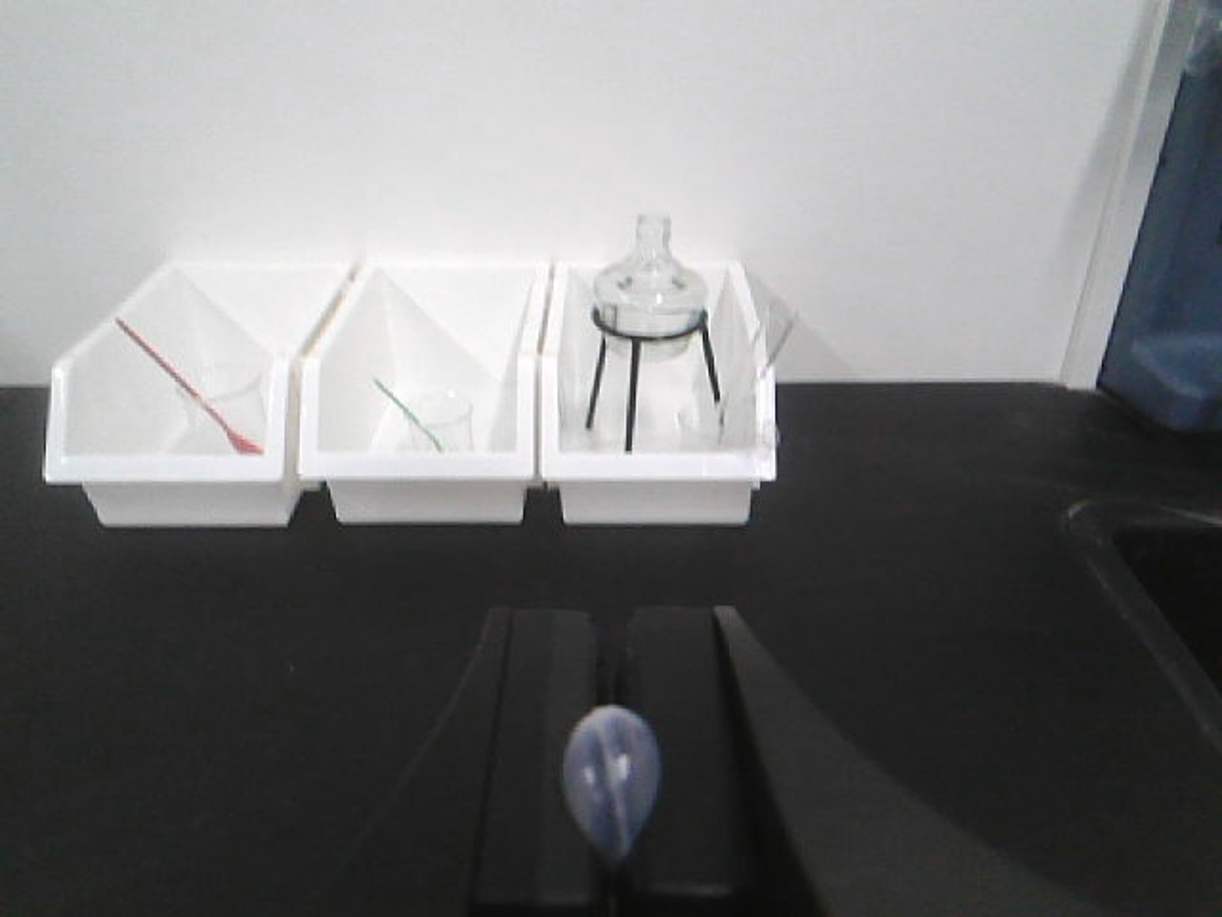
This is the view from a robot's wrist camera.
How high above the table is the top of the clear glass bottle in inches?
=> about 7.3 inches
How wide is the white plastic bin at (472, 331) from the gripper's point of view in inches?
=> about 5.9 inches
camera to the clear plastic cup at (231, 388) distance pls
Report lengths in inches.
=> about 28.1 inches
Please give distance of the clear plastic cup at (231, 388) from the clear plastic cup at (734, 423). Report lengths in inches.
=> about 14.8 inches
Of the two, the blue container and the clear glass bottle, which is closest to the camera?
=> the clear glass bottle
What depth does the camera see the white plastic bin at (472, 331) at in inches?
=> about 31.2 inches
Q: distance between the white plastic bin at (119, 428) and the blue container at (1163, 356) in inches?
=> about 31.2 inches
